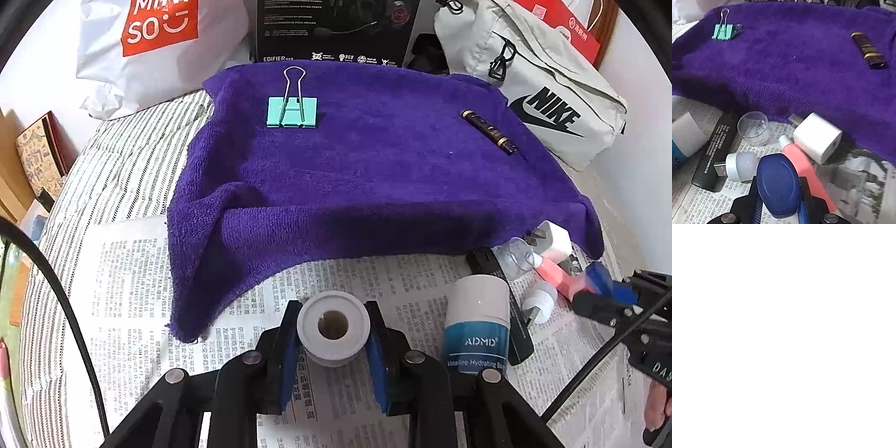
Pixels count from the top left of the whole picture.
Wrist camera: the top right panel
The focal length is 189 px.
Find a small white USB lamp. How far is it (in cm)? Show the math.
Pixel: (739, 166)
Edges: (736, 152), (736, 181)
Span in pixels = 181 - 152 = 29 px
Real span ≈ 2.2 cm
Distance from the camera = focal length * real span / span in pixels = 189 * 2.2 / 29 = 14.3 cm
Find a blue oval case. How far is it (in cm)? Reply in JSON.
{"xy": [777, 186], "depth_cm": 9.8}
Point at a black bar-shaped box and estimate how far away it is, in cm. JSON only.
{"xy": [716, 152], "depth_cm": 15.5}
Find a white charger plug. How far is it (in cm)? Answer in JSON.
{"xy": [817, 137], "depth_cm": 13.5}
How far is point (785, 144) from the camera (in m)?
0.156
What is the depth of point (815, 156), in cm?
13.9
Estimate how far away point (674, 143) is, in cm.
14.4
